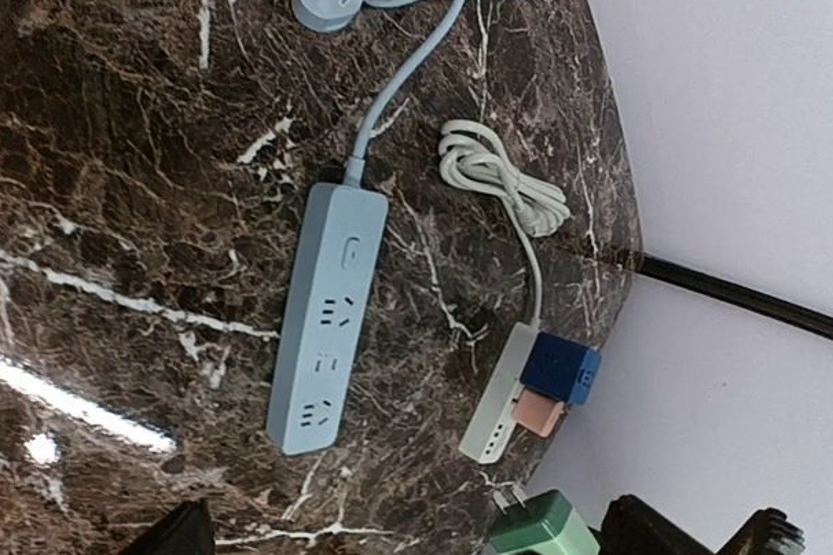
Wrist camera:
Trimming one side off the image so that the plug at (x=545, y=525) is cut out, which side goes, the right or left?
Right
Scanning the photo from left to right, which object comes up first: the plug at (x=545, y=525) or the white power strip at (x=342, y=223)?
The white power strip
If the image is revealed gradually from the bottom up, which of the plug at (x=545, y=525) or the white power strip at (x=342, y=223) appears first?
The plug
